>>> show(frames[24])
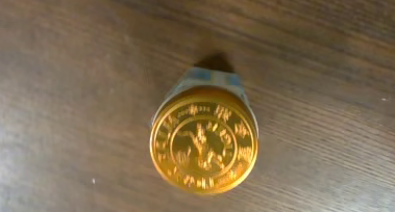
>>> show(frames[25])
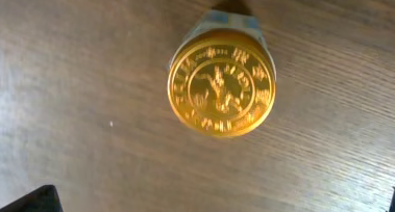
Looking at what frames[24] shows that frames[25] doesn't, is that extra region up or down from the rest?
up

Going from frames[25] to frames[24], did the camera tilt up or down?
up

